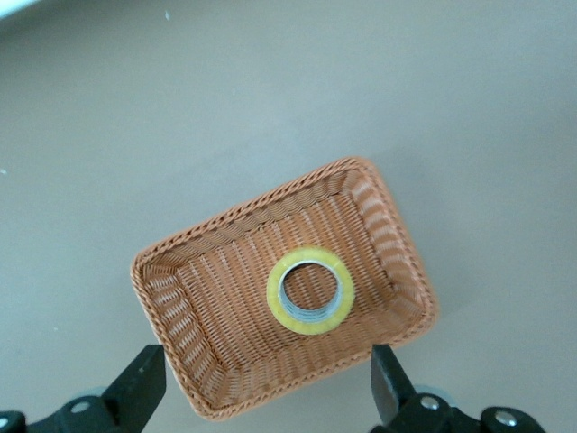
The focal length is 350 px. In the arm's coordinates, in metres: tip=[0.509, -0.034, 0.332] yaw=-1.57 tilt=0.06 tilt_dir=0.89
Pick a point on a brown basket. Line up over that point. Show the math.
Brown basket: at (199, 281)
Going straight down, the gripper lands at: (293, 258)
Gap right in the image ≈ -0.133 m
Gap up in the image ≈ -0.039 m
Image right, in the arm's axes = (cos(yaw), sin(yaw)) = (cos(-1.57), sin(-1.57)) = (0.001, -1.000)
Image up, in the arm's axes = (-sin(yaw), cos(yaw)) = (1.000, 0.001)
Move = gap right · image right + gap up · image up = -0.133 · (0.001, -1.000) + (-0.039) · (1.000, 0.001) = (-0.039, 0.133) m
New position = tip + move = (0.509, -0.034) + (-0.039, 0.133) = (0.470, 0.099) m
Distance to move = √((-0.039)² + 0.133²) = 0.139 m
Lined up already (within 0.02 m)? 0.139 ≥ 0.02, so no
